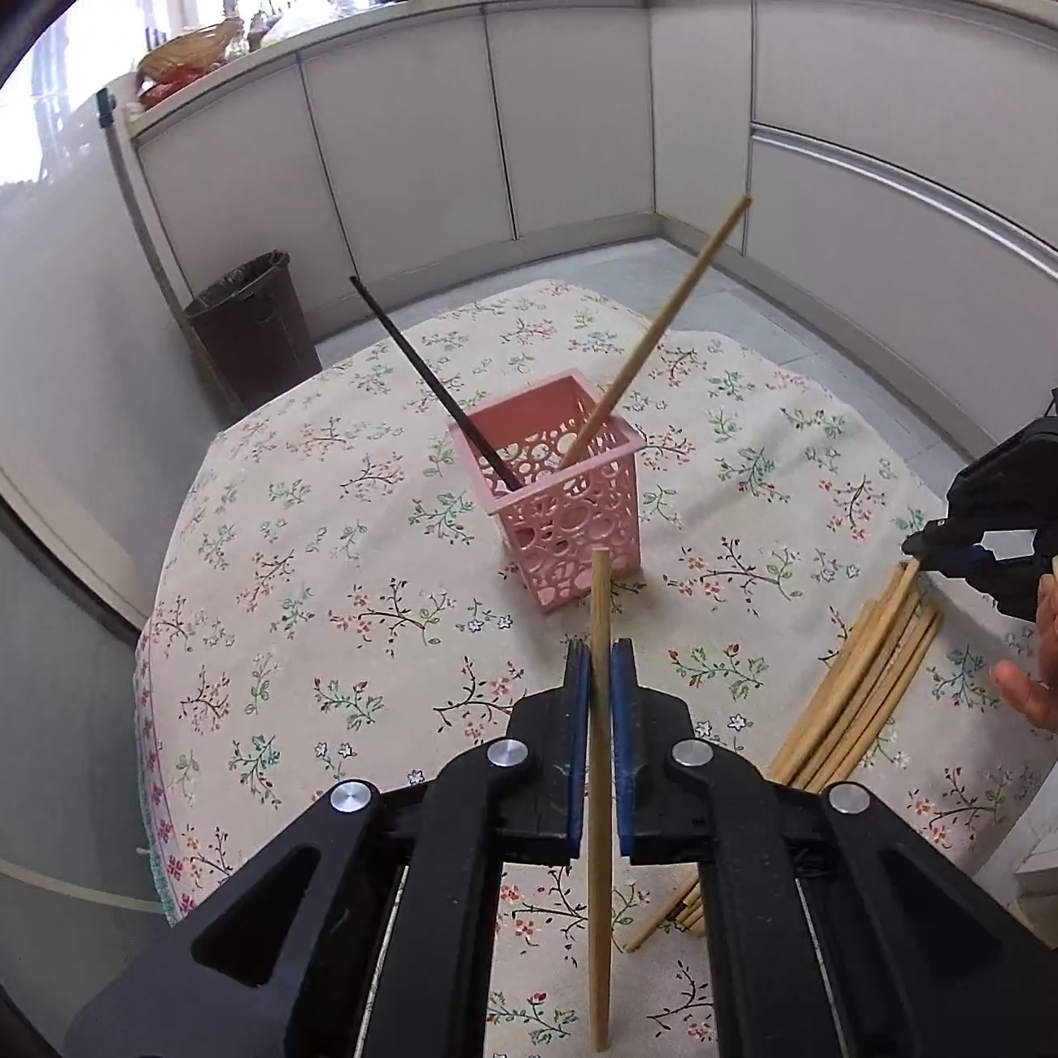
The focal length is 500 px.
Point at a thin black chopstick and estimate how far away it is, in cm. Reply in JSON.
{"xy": [474, 439], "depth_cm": 25.1}
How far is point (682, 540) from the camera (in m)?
0.31
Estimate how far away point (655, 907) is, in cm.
18.9
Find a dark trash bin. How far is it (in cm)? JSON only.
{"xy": [248, 321], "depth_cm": 70.8}
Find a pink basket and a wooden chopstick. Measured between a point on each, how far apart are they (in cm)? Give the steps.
Pink basket: pixel (579, 509), depth: about 23.7 cm
Wooden chopstick: pixel (596, 420), depth: about 23.7 cm
Gap in the image plane: about 4.4 cm
Depth gap = 23.7 - 23.7 = 0.0 cm
Straight-line distance = sqrt(gap in the image plane^2 + depth gap^2) = sqrt(4.4^2 + 0.0^2) = 4.4 cm
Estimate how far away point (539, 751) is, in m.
0.08
